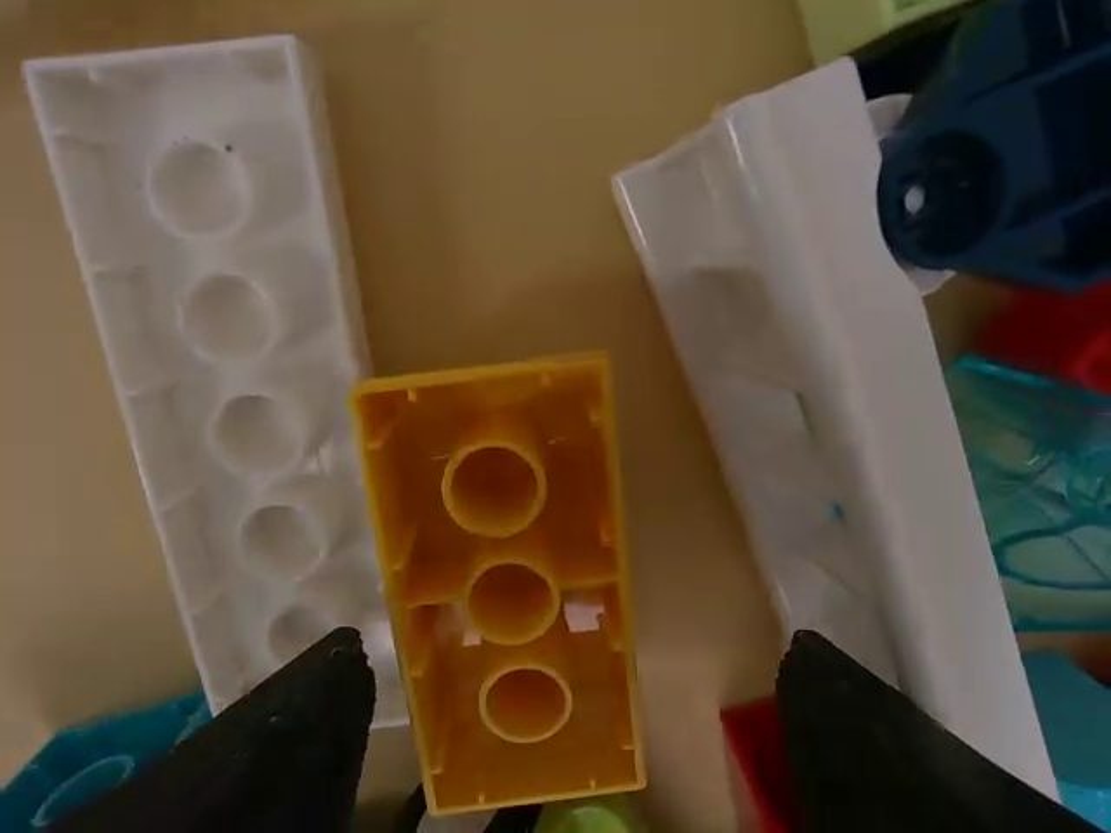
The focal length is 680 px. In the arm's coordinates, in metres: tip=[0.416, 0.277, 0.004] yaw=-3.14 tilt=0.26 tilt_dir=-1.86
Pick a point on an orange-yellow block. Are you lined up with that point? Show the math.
Orange-yellow block: at (492, 460)
Spot straight below the gripper: (571, 654)
Offset right in the picture ~ -0.010 m
Offset up in the picture ~ 0.029 m
Picture right, in the arm's axes = (cos(yaw), sin(yaw)) = (cos(-3.14), sin(-3.14)) = (-1.000, -0.002)
Picture up, in the arm's axes = (-sin(yaw), cos(yaw)) = (0.002, -1.000)
Move = offset right * picture right + offset up * picture up = -0.010 * (-1.000, -0.002) + 0.029 * (0.002, -1.000) = (0.010, -0.029) m
Target = tip + move = (0.416, 0.277) + (0.010, -0.029) = (0.426, 0.248) m
Length of the move = sqrt(0.010**2 + (-0.029)**2) = 0.031 m
Lined up (within 0.02 m)? 0.031 >= 0.02, so no
